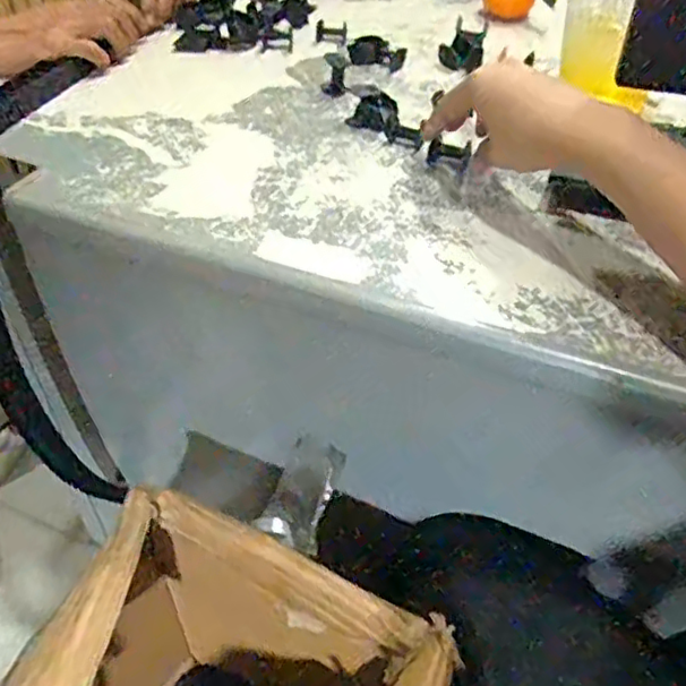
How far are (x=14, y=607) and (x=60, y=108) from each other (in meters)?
0.888

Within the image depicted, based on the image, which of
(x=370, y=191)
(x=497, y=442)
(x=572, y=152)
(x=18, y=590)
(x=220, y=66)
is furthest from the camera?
(x=18, y=590)

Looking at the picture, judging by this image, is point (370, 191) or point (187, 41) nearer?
point (370, 191)

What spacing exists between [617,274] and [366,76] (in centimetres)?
34.4

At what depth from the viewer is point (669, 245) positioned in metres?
0.401

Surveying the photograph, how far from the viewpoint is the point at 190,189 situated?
0.531 m

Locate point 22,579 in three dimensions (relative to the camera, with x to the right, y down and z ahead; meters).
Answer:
(-0.542, 0.399, 1.184)

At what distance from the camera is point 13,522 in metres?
1.234

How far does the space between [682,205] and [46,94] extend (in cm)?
54.6

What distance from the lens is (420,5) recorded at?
0.785 m

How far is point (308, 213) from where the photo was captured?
0.508m

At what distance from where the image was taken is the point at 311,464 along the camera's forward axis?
689 millimetres

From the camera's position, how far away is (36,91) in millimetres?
641

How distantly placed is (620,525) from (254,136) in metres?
0.444

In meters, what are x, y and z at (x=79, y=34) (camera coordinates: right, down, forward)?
(-0.244, -0.286, 0.651)

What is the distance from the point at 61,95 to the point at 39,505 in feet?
2.789

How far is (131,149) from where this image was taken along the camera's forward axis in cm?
56.9

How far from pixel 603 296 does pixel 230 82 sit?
16.12 inches

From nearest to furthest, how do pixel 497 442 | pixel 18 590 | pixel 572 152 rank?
1. pixel 572 152
2. pixel 497 442
3. pixel 18 590

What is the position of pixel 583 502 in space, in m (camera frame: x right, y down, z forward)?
(0.203, 0.134, 0.590)

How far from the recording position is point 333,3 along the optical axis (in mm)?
806

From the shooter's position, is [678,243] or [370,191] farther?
[370,191]

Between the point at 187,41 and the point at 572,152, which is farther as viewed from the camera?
the point at 187,41
